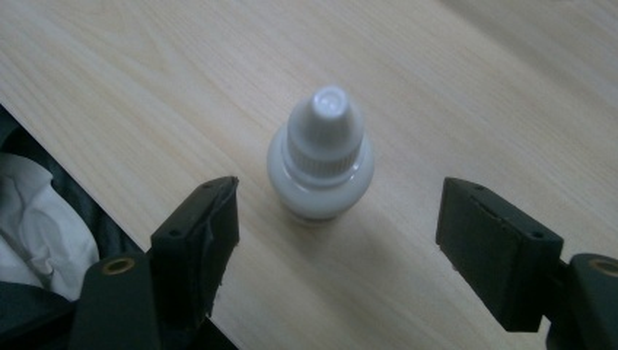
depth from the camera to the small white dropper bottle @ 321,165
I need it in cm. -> 7.1 cm
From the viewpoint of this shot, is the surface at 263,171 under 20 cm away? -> yes
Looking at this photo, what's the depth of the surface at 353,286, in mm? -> 128 mm
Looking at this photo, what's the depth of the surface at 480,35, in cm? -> 15.0 cm
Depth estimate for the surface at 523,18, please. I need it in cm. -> 15.2 cm
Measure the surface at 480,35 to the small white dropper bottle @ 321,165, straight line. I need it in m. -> 0.129 m
